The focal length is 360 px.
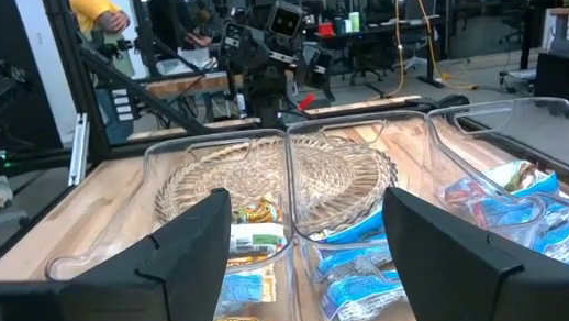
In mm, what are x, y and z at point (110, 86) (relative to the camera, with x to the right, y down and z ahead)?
(-368, -157, 745)

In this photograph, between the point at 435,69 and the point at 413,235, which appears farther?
the point at 435,69

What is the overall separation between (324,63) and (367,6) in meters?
3.449

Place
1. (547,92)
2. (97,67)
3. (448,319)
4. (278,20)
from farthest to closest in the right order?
(547,92) > (97,67) > (278,20) > (448,319)

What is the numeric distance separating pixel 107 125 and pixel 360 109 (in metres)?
0.577

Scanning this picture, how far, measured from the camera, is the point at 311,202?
1.554 feet

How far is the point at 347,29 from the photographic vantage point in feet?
11.997

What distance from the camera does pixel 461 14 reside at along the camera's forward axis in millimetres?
3723

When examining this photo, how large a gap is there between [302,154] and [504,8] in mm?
4154

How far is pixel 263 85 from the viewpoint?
0.692 meters

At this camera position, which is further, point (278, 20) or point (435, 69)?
point (435, 69)

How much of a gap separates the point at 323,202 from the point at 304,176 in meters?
0.086

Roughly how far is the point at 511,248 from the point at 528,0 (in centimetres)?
410.0

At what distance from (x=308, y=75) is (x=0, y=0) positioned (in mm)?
2077

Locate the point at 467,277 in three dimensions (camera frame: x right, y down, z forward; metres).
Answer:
(0.035, 0.022, 0.068)

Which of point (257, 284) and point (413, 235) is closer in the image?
point (413, 235)

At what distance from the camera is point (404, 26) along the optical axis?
369.6cm

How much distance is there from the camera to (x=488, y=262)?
0.064 meters

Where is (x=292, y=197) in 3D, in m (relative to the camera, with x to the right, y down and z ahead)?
(0.011, 0.050, 0.490)

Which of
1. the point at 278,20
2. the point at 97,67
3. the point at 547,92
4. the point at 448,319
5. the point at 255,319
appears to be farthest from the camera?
the point at 547,92

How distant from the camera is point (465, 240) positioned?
0.073 metres

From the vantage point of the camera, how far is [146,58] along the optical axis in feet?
6.175

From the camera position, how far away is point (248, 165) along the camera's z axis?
596 mm
